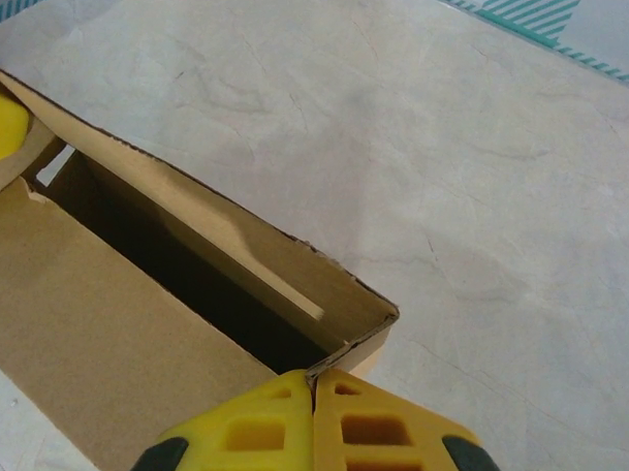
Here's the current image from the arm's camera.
Q1. Is the point at (364, 124) less than 20 in from the camera? Yes or no?
A1. Yes

Q2. Which is nearer to the camera, would you say: the point at (62, 130) or the point at (401, 152)?
A2. The point at (62, 130)

Q3. What's the straight distance from the point at (68, 93) over to the point at (390, 68)? No need to be exact.
A3. 12 in

Q4. Where along the depth axis is the point at (390, 68), counting from the camera? No need to be exact.
A4. 16 in

Q5. What is the Euclidean distance between the point at (228, 146) and the point at (62, 130)? No need to be exact.
A5. 9 in

Q6. What's the distance from my viewpoint to the point at (83, 171)? No need to be exact.
A6. 7 in

